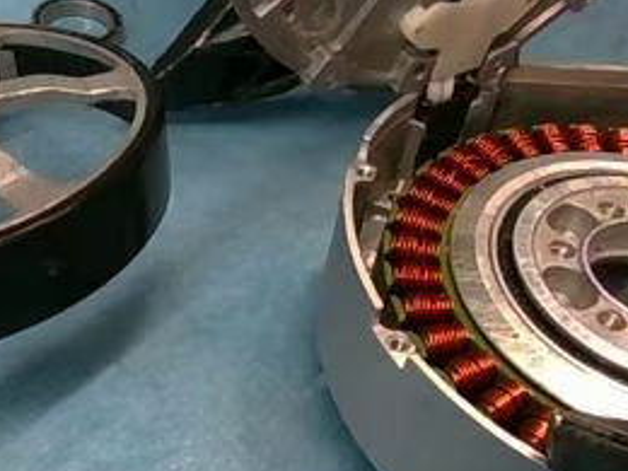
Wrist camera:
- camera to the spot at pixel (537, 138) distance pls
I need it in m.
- I'd estimate 0.171 m.
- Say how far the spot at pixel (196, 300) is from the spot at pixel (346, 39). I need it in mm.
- The distance is about 50 mm.
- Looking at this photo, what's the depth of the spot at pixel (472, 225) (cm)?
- About 15.0 cm.
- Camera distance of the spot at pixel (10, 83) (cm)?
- That's 14.7 cm.
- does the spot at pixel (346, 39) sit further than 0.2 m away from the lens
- no
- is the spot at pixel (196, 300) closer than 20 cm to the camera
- yes
